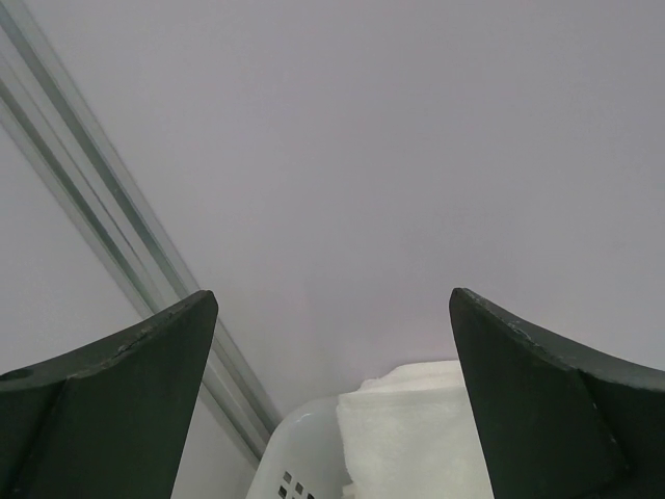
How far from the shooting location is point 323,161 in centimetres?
20.0

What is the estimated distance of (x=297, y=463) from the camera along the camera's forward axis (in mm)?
247

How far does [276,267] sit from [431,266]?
0.091m

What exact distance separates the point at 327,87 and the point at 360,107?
1.7 cm

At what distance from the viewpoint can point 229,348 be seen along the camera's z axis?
0.943 ft

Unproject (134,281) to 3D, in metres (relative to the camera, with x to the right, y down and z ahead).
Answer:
(-0.127, 0.019, 0.254)

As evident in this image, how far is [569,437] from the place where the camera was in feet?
0.246

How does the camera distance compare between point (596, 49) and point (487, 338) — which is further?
point (596, 49)

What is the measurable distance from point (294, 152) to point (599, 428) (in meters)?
0.169

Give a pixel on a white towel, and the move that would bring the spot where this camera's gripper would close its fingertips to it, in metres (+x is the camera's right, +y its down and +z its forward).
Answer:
(410, 431), offset (0.041, 0.076, 0.061)

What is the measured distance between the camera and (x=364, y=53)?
0.560 feet

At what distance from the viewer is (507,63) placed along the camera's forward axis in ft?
0.526

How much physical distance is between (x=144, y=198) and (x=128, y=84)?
64 millimetres

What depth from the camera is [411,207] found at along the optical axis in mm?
202

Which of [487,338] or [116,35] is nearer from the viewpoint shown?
[487,338]

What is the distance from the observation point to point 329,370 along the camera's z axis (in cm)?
28.2

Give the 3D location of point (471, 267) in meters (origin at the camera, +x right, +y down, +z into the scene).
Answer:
(0.071, 0.009, 0.213)

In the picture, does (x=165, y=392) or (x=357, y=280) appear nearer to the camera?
(x=165, y=392)
